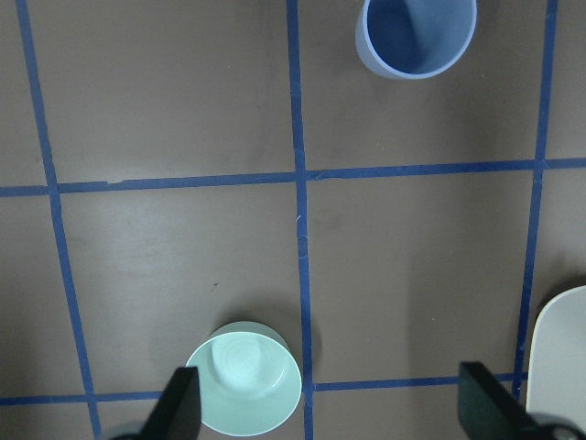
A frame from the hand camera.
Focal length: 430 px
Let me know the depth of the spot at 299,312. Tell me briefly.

That's 45.4 cm.

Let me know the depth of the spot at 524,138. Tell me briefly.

That's 41.4 cm.

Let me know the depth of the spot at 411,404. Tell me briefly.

That's 48.5 cm.

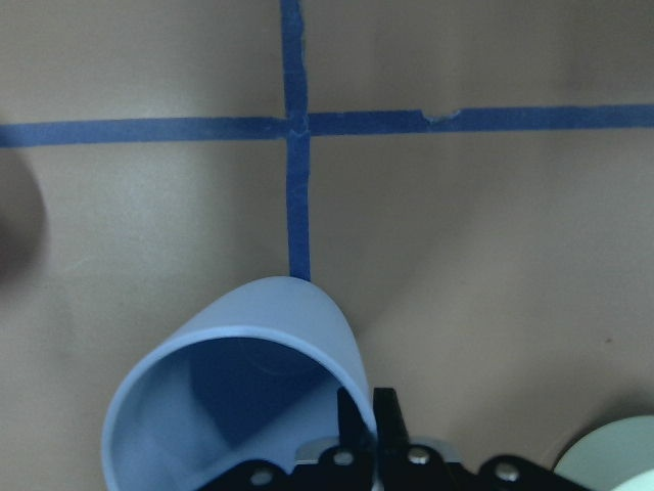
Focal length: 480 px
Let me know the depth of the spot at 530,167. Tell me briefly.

That's 21.1 cm.

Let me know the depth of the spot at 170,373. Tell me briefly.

That's 18.2 cm.

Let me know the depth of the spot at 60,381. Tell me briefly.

That's 25.5 cm.

